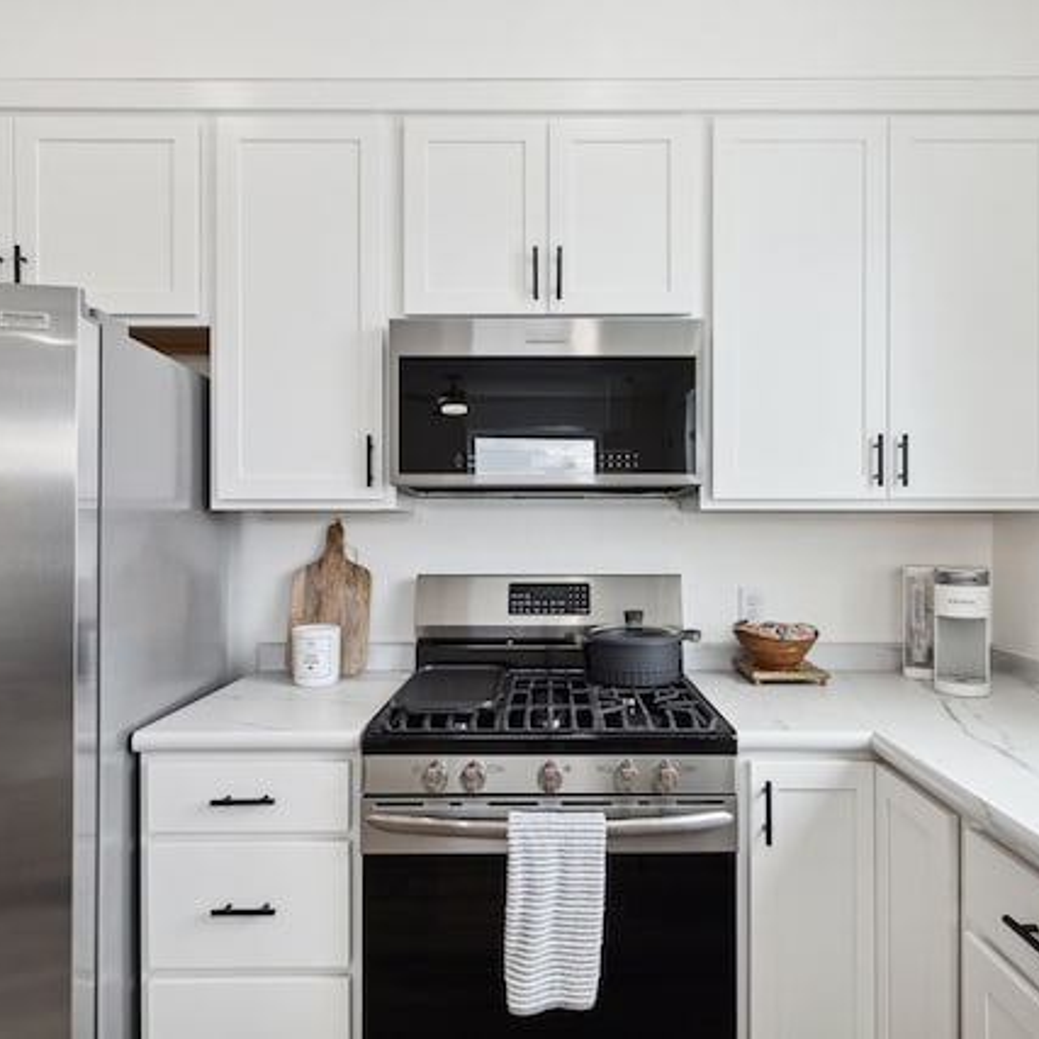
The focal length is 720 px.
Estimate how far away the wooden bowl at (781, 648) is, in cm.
198.4
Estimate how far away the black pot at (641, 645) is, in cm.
189.1
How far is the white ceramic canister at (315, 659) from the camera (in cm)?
195.4
